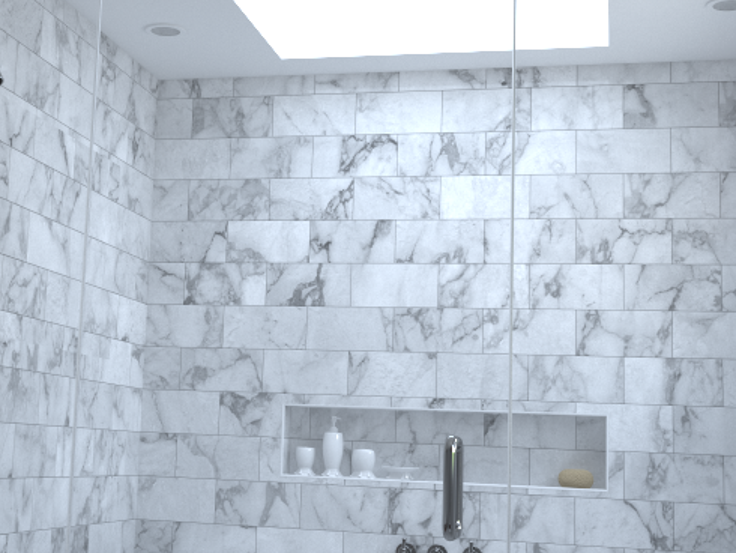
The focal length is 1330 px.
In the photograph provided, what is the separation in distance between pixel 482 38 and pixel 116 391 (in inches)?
112

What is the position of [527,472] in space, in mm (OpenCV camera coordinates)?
(760, 940, 6530)

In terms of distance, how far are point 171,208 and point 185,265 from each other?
1.30ft

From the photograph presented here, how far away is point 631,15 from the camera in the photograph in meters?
7.29

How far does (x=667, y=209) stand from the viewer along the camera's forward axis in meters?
7.17

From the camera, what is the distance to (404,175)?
24.0 feet

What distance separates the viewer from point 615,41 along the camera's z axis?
293 inches

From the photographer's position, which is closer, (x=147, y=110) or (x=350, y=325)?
(x=350, y=325)

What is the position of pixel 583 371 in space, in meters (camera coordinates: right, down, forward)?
(1.05, 0.47, 6.70)

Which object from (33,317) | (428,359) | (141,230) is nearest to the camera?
(33,317)

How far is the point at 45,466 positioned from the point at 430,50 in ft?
10.5

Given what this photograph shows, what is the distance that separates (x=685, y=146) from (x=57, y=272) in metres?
3.41

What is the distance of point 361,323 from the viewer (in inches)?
270

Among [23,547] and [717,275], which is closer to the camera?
[23,547]

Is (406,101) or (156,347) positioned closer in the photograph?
(156,347)

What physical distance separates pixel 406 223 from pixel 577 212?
0.90m

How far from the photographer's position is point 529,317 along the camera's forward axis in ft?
22.4

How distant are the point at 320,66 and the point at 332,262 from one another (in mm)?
1269

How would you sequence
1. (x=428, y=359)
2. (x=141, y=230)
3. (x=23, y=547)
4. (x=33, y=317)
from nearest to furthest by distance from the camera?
(x=23, y=547) → (x=33, y=317) → (x=428, y=359) → (x=141, y=230)

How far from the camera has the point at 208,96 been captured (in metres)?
7.73

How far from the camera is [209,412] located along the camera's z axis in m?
6.73

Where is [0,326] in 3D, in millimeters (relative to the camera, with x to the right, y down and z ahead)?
(-1707, 236, 6076)

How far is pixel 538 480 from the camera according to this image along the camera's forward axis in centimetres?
652
